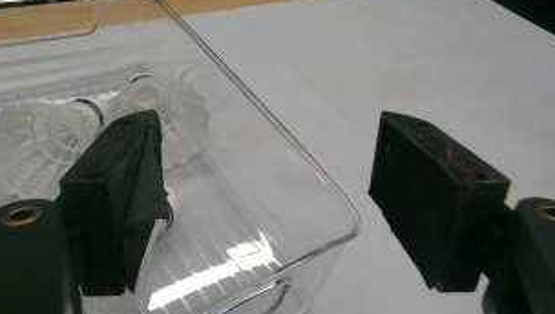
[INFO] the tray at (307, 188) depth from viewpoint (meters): 0.189
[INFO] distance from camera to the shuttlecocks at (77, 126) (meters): 0.241
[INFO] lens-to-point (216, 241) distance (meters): 0.231
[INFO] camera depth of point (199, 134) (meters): 0.261
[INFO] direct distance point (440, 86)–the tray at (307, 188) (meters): 0.284
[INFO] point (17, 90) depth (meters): 0.288
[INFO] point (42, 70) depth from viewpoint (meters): 0.310
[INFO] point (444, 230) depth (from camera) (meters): 0.084
